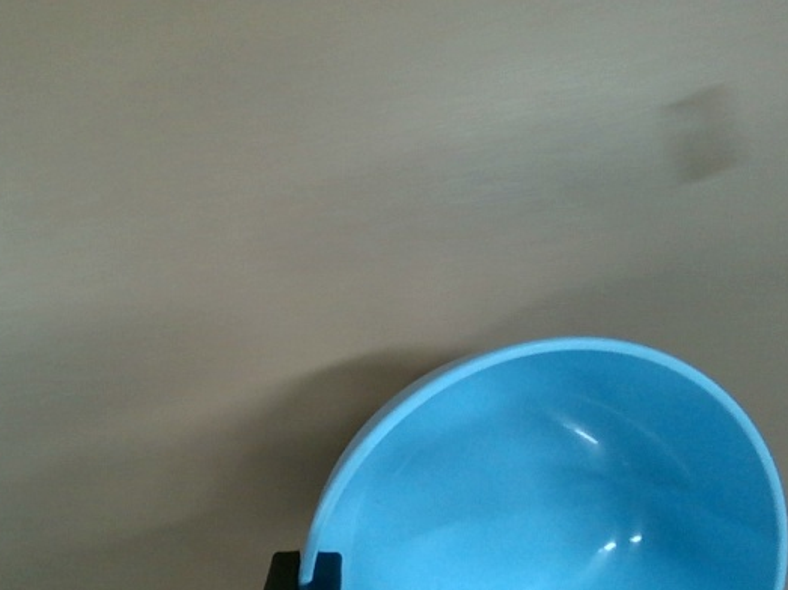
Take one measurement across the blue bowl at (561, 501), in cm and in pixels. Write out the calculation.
Real size ≈ 11.5 cm
Edge pixels: (356, 438), (782, 586)
Size in pixels = √((782 - 356)² + (586 - 438)²) = 451 px
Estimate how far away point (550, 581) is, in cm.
18.3
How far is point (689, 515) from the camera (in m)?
0.165
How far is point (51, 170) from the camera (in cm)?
17.8
